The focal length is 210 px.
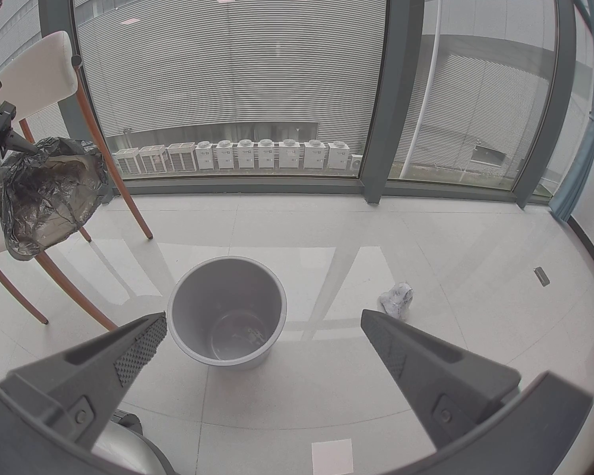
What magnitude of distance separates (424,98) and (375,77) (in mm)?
184

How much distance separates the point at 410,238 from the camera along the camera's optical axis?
57.1cm

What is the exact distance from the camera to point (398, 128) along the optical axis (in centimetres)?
49.0

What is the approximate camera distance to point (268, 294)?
288mm

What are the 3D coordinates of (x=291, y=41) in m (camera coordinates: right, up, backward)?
(0.006, 0.489, -0.382)

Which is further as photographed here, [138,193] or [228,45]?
[138,193]

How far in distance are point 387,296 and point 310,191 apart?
39.0cm

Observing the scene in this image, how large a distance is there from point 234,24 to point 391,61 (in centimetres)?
41.2

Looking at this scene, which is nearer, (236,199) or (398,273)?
(398,273)

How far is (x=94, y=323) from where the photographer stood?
29.3 centimetres

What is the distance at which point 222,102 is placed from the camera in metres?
0.473

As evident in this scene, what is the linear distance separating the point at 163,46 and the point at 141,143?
316 mm

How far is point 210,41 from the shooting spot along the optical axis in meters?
0.347

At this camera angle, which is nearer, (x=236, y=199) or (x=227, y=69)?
(x=227, y=69)

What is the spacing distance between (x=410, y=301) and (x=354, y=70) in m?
0.579

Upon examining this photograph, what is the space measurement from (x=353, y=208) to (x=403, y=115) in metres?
0.305

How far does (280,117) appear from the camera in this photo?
530 mm

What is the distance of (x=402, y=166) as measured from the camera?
0.679m

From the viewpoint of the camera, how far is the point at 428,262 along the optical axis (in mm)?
514

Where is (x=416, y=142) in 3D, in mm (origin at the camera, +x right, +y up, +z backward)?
(417, 309, -616)

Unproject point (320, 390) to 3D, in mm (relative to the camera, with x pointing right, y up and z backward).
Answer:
(48, -254, -305)
